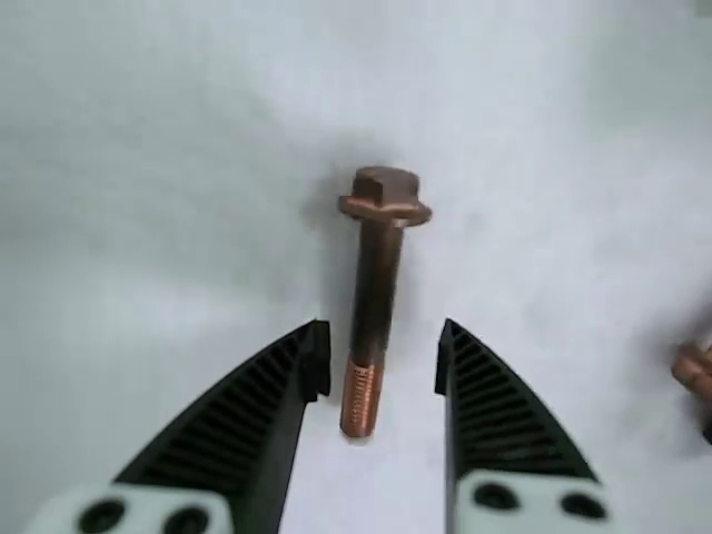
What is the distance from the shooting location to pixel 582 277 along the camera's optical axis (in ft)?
0.441

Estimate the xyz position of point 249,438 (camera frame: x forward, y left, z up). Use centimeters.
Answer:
(9.2, 1.9, -3.1)

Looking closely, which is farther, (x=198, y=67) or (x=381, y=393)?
(x=381, y=393)

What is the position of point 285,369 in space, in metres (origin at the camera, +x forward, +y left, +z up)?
(0.113, 0.016, -0.023)

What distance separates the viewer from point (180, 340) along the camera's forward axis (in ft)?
0.457

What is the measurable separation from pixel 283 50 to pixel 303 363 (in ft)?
0.237

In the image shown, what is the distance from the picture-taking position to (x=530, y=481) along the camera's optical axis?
0.246ft

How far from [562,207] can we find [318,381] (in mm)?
75

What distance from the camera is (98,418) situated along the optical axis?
14.9cm

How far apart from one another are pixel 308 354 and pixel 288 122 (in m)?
0.055

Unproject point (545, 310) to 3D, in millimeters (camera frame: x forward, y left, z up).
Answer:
(138, -52, -12)

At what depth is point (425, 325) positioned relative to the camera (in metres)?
0.139

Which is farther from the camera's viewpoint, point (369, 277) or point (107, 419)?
point (107, 419)

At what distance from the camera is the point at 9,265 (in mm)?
131

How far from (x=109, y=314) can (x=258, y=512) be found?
7.9cm

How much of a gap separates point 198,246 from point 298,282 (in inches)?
1.07

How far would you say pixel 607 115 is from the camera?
120mm

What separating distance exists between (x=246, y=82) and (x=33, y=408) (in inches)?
4.45

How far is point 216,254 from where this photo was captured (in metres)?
0.130

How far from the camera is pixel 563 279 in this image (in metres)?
0.134

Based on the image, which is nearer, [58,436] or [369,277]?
[369,277]
